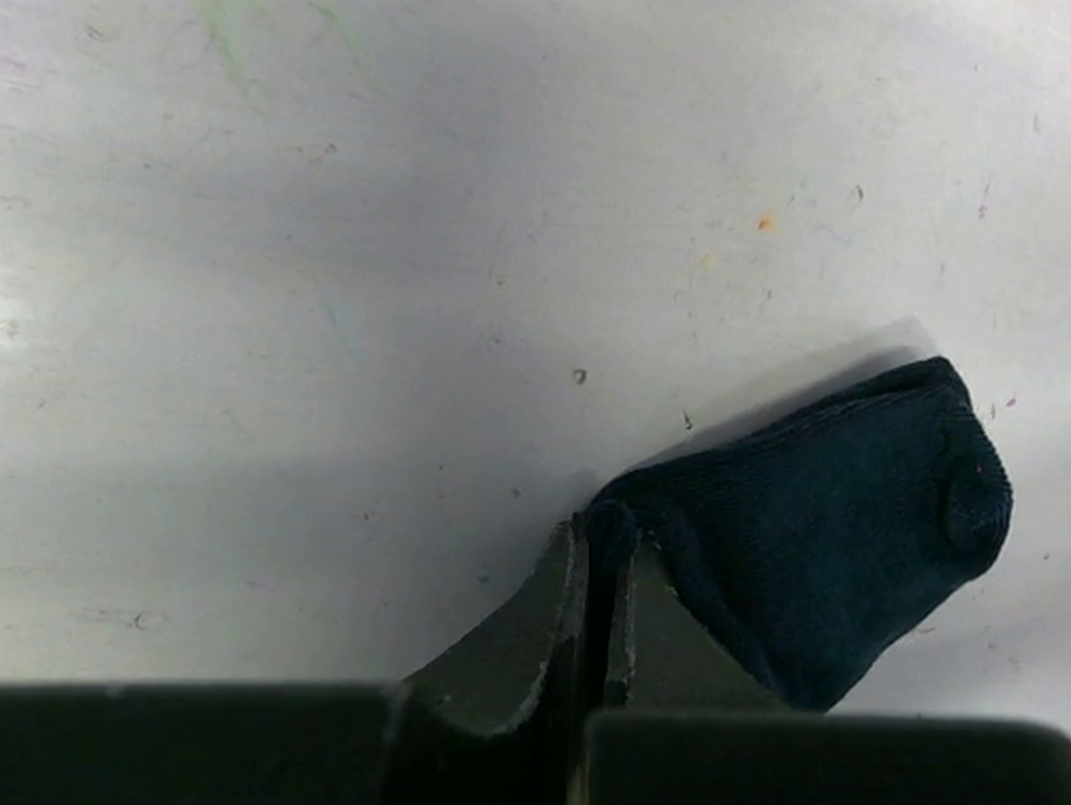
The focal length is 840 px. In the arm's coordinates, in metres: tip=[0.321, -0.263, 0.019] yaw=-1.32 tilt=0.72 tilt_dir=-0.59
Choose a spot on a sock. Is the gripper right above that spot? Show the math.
Sock: pixel (813, 537)
Going straight down, the gripper lands at: (590, 523)
Offset right in the picture ≈ 0.041 m
Offset up in the picture ≈ -0.008 m
Picture right, in the arm's axes = (cos(yaw), sin(yaw)) = (cos(-1.32), sin(-1.32)) = (0.248, -0.969)
Picture up, in the arm's axes = (-sin(yaw), cos(yaw)) = (0.969, 0.248)
Move = offset right × picture right + offset up × picture up = 0.041 × (0.248, -0.969) + (-0.008) × (0.969, 0.248) = (0.002, -0.042) m
New position = tip + move = (0.321, -0.263) + (0.002, -0.042) = (0.323, -0.305) m
Distance to move = √(0.002² + (-0.042)²) = 0.042 m
Lined up (within 0.02 m)? 0.042 ≥ 0.02, so no
